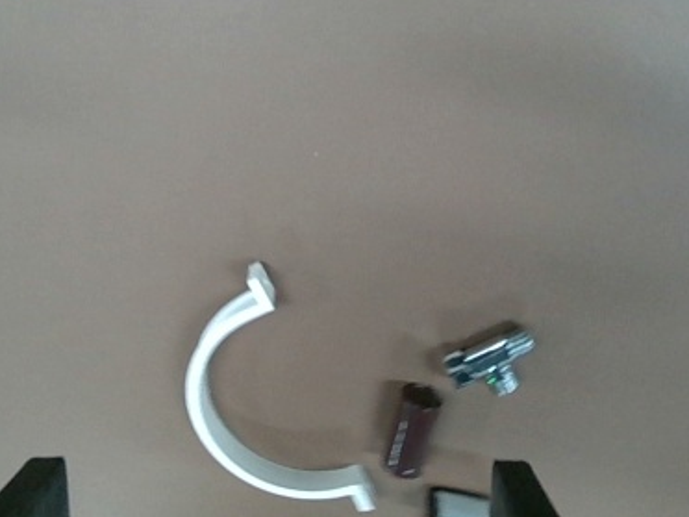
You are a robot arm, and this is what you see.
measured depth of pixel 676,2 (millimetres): 408
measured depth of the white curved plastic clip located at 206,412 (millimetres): 510
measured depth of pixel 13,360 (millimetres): 516
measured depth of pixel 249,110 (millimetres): 441
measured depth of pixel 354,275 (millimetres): 480
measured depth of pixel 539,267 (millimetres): 473
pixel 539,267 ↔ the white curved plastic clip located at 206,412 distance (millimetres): 250
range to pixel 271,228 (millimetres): 470
